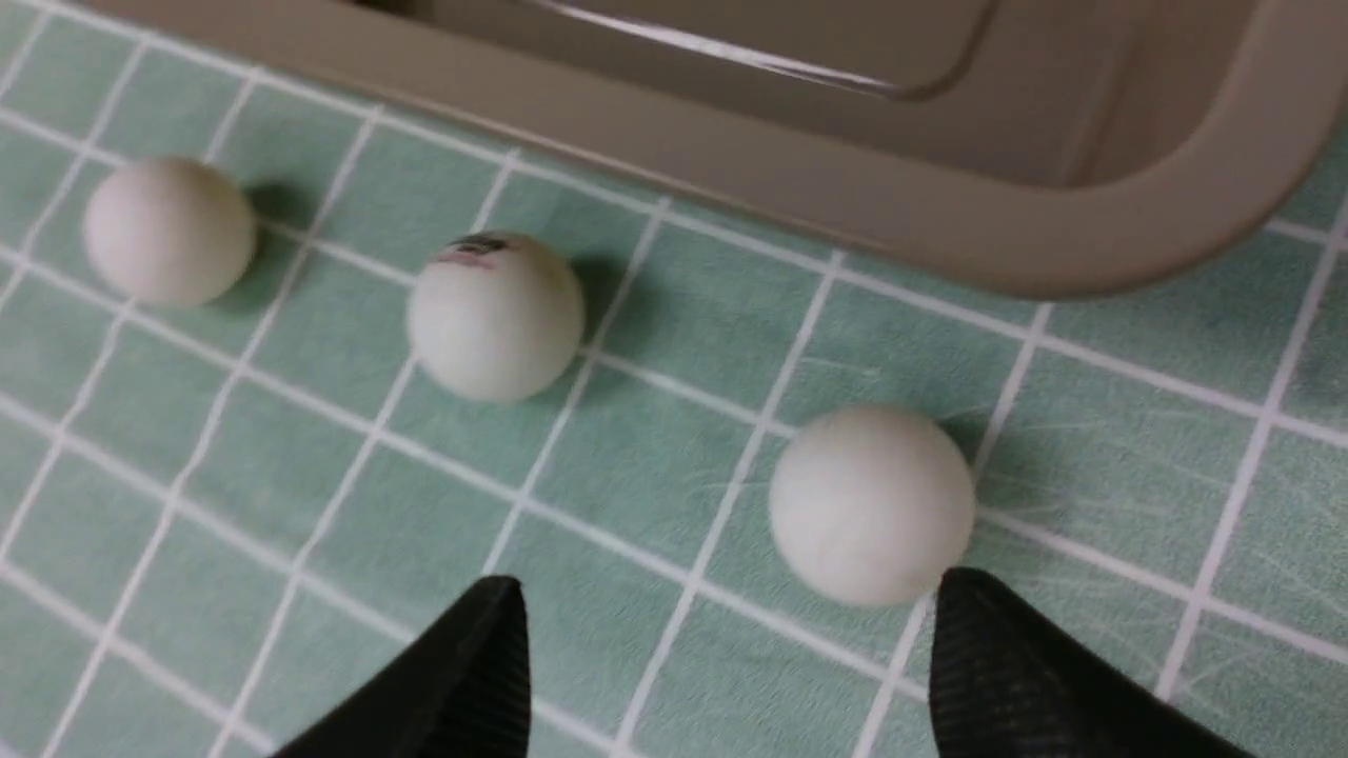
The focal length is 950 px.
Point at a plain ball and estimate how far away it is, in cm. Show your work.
Location: (872, 482)
Edges: (770, 505), (974, 505)
Apparent span = 974 − 770 = 204 px
True span ≈ 3.9 cm
Depth = focal length × true span ÷ apparent span = 950 × 3.9 ÷ 204 = 18.2 cm
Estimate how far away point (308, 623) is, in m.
0.239
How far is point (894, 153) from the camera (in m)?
0.226
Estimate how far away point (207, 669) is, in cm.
24.3
